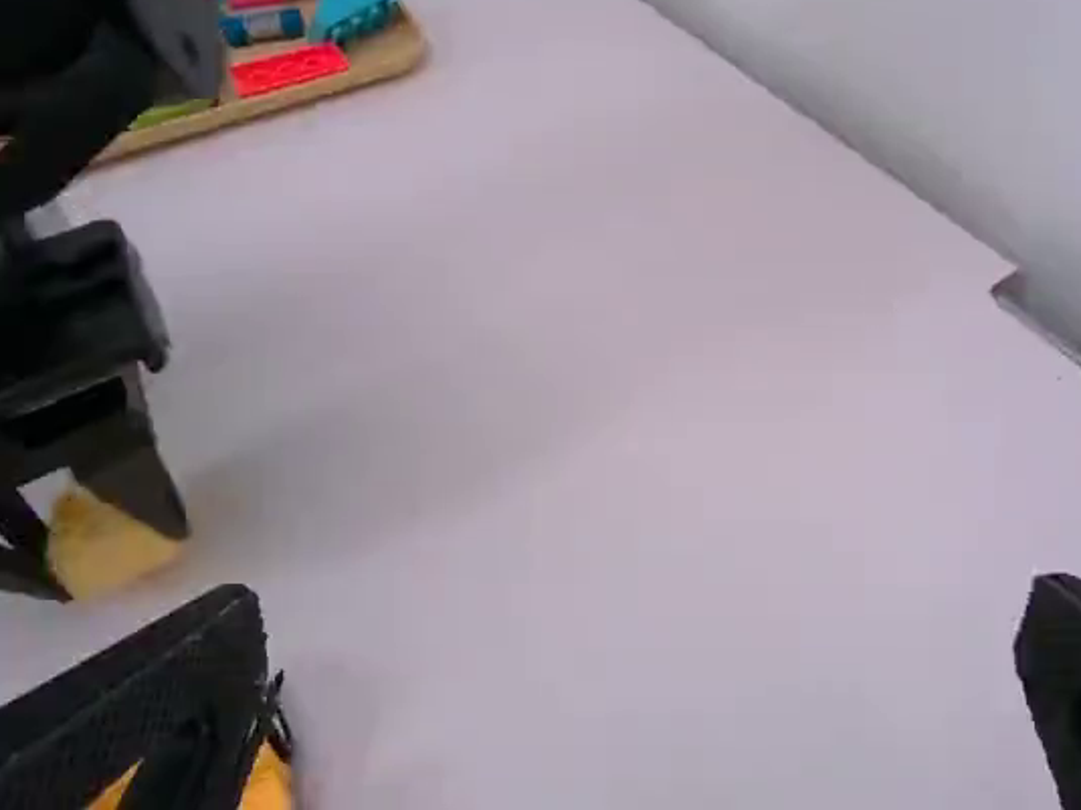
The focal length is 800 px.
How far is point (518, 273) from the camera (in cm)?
38.7
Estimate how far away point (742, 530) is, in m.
0.31
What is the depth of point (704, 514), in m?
0.31
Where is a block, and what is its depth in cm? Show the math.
Location: (296, 67)
Opposite edges: (235, 82), (343, 54)
Apparent size = √((343 − 235)² + (82 − 54)²) = 112 px
True size ≈ 6.3 cm
Distance from the camera = focal length × true size ÷ apparent size = 800 × 6.3 ÷ 112 = 45.0 cm
